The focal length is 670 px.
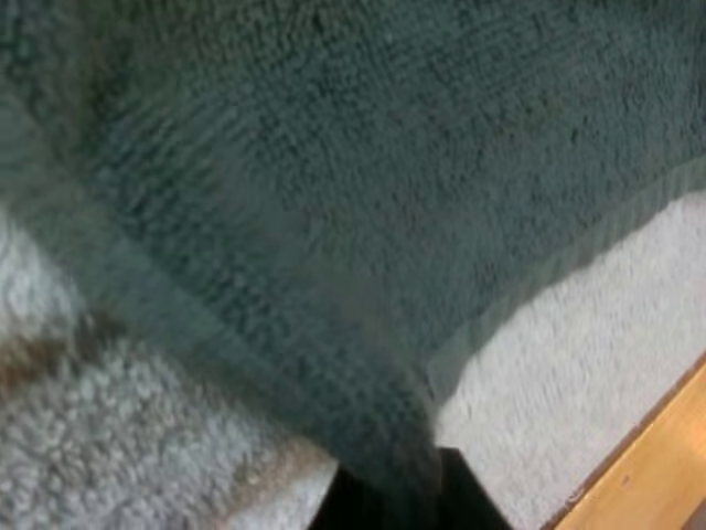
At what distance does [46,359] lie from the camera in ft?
0.26

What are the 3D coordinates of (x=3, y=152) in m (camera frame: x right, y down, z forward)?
(-0.037, -0.013, 0.069)

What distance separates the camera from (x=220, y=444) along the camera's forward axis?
9.7cm

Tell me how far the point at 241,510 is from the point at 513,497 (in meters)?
0.08

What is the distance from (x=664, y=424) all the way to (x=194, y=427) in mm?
195

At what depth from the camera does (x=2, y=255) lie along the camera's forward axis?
2.82 inches

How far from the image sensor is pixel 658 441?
238 mm

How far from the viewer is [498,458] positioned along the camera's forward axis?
6.02 inches

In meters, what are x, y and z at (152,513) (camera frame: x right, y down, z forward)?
(-0.030, 0.033, 0.094)

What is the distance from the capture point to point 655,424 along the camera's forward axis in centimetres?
23.2

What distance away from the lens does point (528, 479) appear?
0.542 feet

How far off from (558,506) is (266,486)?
0.13 meters

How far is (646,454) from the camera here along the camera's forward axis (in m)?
0.24

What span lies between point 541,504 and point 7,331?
0.15 meters

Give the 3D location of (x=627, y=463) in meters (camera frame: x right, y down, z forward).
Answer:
(0.087, 0.062, 0.227)

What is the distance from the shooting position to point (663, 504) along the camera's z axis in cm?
26.4
